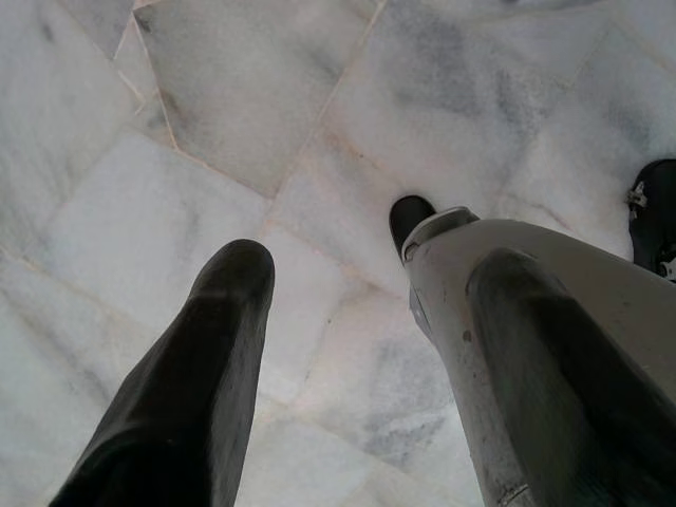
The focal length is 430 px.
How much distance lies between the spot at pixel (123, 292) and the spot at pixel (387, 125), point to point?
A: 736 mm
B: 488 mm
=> B
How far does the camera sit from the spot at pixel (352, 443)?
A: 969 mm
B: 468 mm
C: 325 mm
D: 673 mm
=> D
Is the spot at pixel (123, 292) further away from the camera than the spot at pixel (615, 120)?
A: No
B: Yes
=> B
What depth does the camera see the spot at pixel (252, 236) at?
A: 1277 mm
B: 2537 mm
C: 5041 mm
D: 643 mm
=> D
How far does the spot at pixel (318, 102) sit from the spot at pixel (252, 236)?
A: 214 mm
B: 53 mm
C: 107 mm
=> A
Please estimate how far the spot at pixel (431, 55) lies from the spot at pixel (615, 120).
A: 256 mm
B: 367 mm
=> A
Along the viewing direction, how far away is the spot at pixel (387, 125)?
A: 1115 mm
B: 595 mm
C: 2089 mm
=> B
